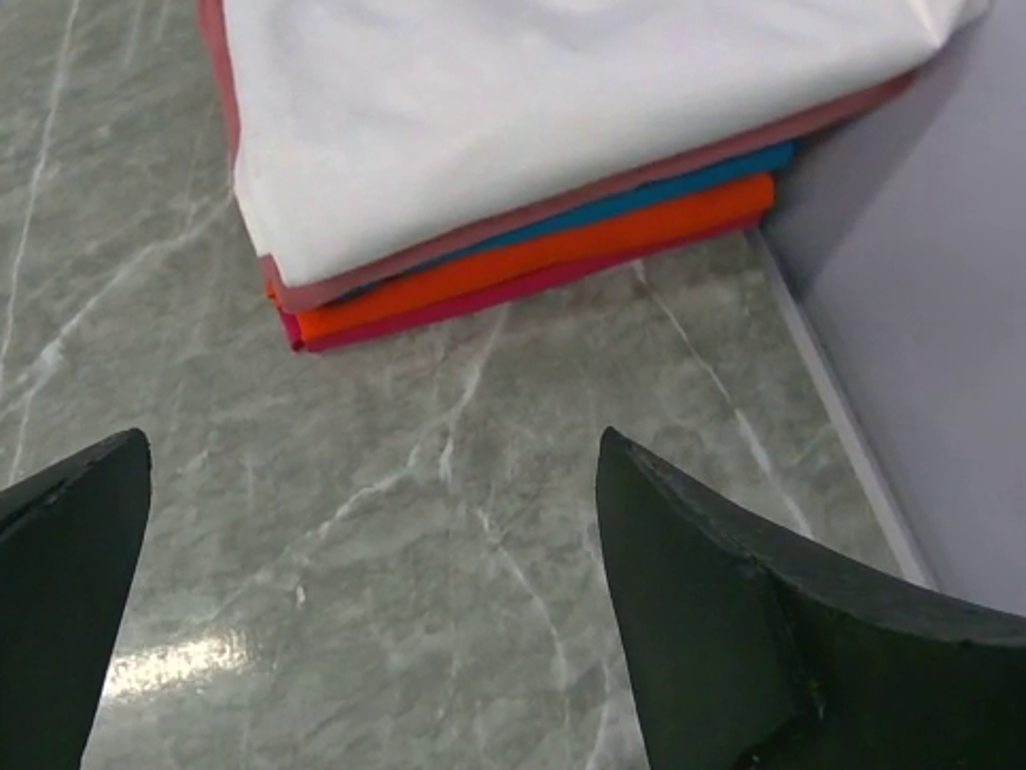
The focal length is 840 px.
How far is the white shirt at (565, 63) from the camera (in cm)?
31.4
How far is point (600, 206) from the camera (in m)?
0.369
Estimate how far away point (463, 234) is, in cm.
35.0
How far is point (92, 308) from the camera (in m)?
0.449
